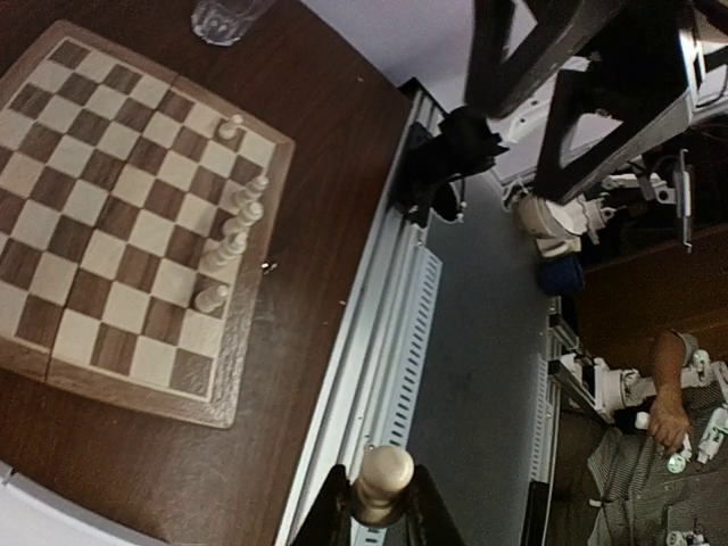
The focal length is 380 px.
1. Does point (179, 456) lie beyond 100 mm of the camera? True or false?
true
2. i need the depth for point (526, 493)
That's 560 mm.
3. What is the true 3D distance from point (181, 214) to point (47, 380)?
Looks like 162 mm.
4. What's the camera's distance to point (47, 380)?
Estimated at 177 mm.
5. the depth at point (623, 393)?
Approximately 828 mm.
6. Looking at this photo, what's the depth of point (462, 135)?
Approximately 450 mm.
7. What's the camera depth reading for point (345, 452)?
Around 350 mm.
8. Compute the depth of point (181, 214) in camera coordinates.
The depth is 275 mm.
